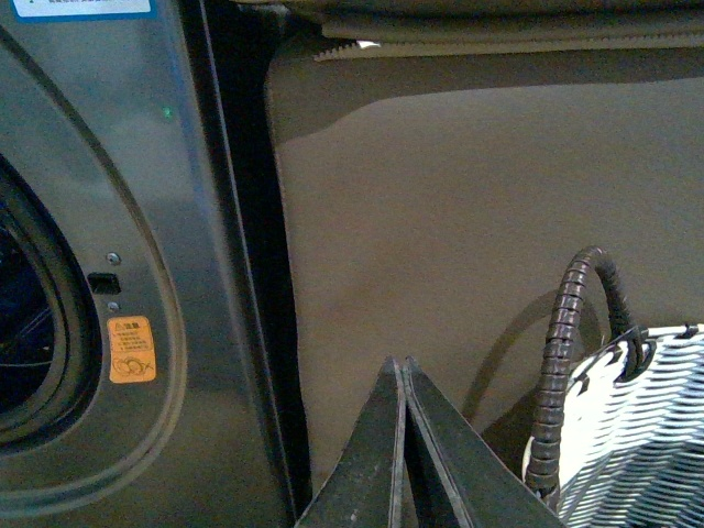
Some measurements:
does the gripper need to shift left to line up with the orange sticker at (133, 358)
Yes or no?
yes
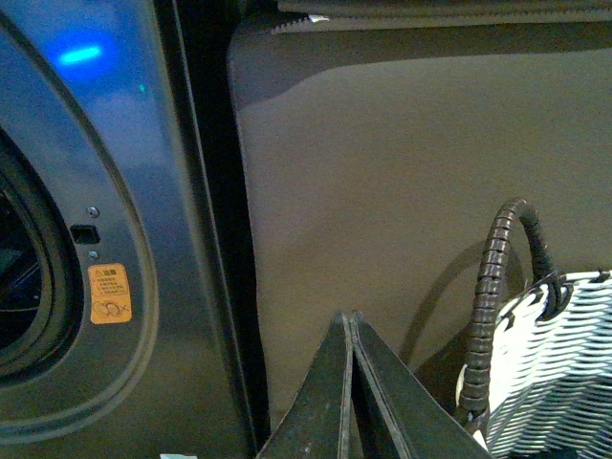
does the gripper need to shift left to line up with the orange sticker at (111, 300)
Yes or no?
yes
